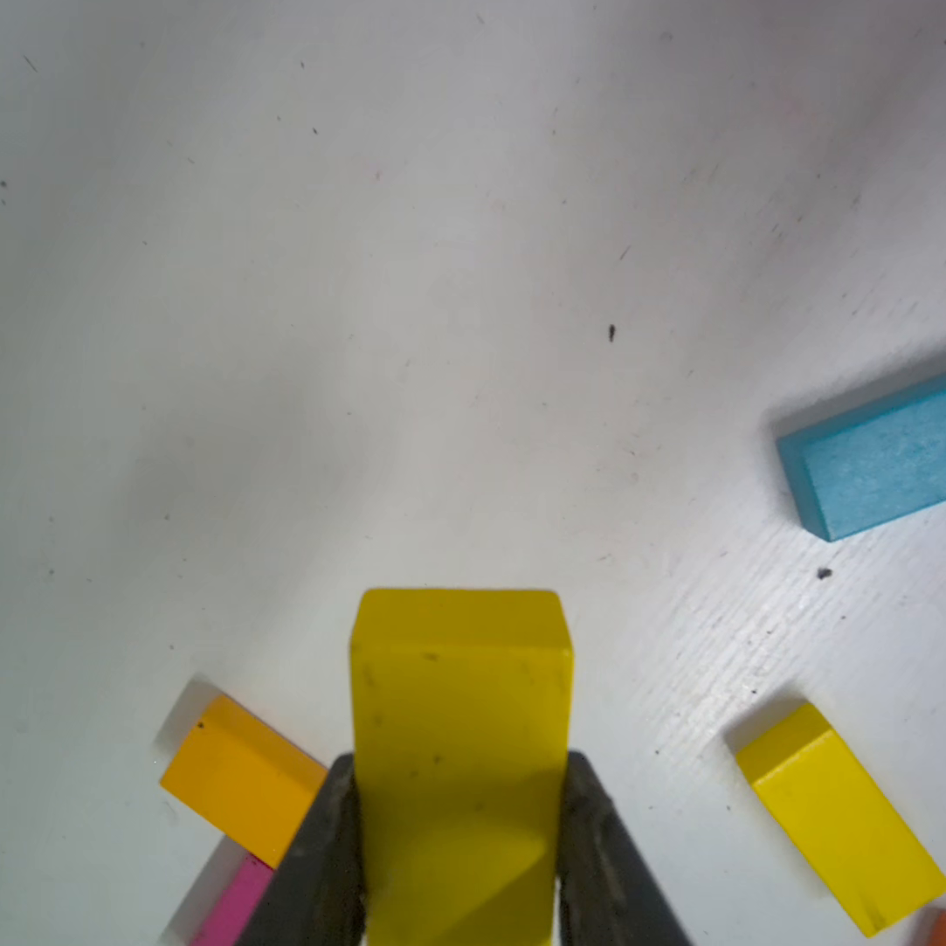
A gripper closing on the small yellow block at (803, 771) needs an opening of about 29 mm.
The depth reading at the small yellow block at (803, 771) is 177 mm.
